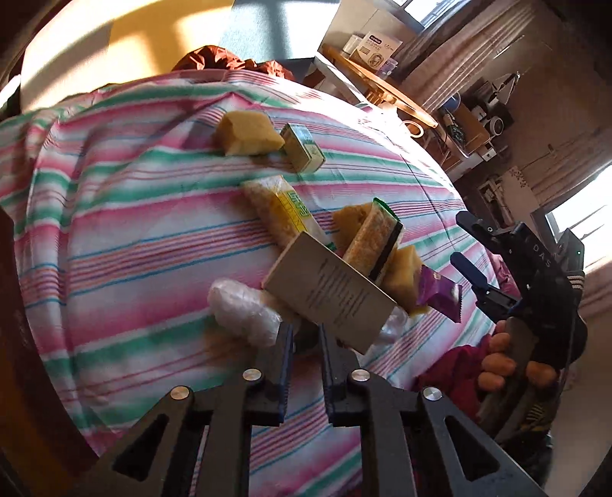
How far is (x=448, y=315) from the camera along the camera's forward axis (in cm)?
22.7

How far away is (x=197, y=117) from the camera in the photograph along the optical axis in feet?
0.726

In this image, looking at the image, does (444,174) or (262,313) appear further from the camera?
(444,174)

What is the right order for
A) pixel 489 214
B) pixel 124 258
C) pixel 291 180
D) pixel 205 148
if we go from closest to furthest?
pixel 124 258
pixel 205 148
pixel 291 180
pixel 489 214

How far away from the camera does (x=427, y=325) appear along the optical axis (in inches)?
11.41

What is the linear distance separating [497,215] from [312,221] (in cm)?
267.8

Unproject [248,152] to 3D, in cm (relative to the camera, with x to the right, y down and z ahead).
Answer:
(-6.6, -13.6, 25.0)

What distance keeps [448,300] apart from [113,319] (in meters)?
0.313

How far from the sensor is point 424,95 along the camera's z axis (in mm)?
1029

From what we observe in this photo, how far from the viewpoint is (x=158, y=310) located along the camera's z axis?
6.06 inches

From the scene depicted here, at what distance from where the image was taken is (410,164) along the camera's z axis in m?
0.488

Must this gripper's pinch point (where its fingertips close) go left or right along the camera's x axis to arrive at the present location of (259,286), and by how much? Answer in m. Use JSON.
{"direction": "left", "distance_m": 0.039}

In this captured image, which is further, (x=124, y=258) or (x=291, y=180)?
(x=291, y=180)

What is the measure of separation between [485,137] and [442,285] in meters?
2.097

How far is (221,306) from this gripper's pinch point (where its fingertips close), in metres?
0.059

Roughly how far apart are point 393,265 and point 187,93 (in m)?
0.337

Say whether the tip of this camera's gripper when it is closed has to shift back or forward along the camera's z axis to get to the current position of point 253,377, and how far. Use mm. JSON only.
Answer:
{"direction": "back", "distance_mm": 58}

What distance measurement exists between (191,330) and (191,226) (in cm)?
9.2

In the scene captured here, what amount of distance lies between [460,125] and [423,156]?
1526 mm

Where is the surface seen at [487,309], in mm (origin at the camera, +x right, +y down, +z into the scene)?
(213, 49, 210)

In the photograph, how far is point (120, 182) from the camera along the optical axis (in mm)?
160

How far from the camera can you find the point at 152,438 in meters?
0.044

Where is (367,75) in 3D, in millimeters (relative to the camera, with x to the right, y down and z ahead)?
(253, -778, 686)

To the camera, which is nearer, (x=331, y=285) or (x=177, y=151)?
(x=331, y=285)

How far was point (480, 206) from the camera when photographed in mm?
1948

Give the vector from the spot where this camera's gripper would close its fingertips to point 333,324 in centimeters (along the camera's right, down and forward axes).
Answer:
(1.9, 0.1, 1.4)

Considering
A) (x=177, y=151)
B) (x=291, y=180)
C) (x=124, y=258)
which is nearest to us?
(x=124, y=258)
